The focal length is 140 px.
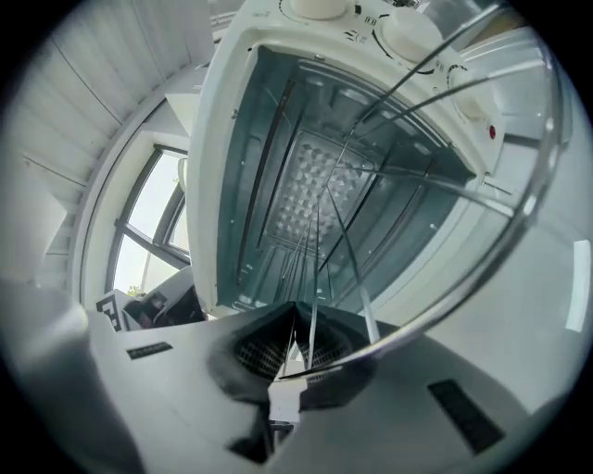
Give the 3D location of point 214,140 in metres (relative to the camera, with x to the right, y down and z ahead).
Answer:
(-0.057, -0.066, 0.079)

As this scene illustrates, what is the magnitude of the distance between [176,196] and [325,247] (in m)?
1.344

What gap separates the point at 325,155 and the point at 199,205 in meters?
0.273

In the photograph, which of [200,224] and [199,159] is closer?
[199,159]

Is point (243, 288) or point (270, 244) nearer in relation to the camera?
point (243, 288)

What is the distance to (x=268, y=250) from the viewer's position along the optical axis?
0.361 meters

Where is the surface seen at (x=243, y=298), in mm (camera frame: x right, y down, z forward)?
(-93, 113, 227)

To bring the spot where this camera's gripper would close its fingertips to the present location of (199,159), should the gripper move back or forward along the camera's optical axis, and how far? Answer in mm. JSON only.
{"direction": "back", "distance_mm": 25}

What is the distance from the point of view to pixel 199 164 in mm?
83

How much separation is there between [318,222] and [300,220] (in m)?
0.046

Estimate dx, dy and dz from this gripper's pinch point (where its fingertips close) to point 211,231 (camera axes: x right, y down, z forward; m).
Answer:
(-0.073, -0.056, 0.016)

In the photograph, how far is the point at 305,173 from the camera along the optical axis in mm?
300

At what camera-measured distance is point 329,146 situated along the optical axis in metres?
0.268

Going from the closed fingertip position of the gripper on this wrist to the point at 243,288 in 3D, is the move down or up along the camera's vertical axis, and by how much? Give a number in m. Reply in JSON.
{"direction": "down", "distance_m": 0.047}

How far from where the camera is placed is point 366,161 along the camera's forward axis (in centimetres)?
27.1

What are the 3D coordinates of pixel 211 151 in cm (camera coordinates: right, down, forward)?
(-6.0, -6.0, 8.3)

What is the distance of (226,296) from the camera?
8.24 inches

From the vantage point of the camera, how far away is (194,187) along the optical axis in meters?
0.092

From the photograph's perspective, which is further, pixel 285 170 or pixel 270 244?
pixel 270 244

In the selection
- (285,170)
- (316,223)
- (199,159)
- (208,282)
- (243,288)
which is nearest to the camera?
(199,159)

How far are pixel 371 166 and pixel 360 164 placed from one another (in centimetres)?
2.4

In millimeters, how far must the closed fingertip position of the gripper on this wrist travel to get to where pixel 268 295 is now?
168

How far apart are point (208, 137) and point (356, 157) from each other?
29.4 centimetres

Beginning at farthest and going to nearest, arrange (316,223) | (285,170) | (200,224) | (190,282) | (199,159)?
(316,223), (285,170), (190,282), (200,224), (199,159)

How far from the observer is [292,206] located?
1.128ft

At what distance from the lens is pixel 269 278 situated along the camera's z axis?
29.0 centimetres

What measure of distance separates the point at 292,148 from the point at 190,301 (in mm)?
346
